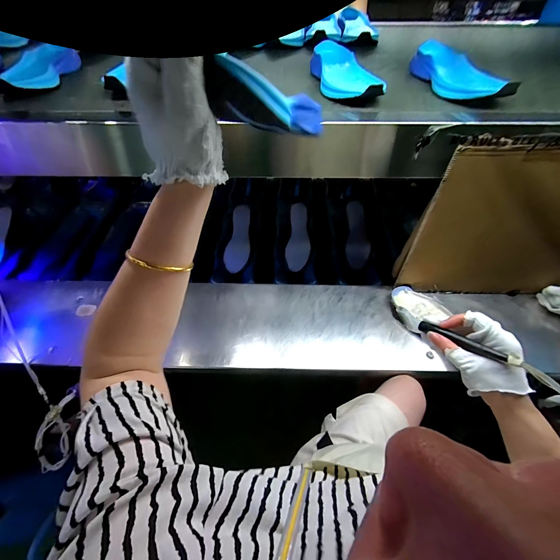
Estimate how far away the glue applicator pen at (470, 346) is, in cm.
34.2
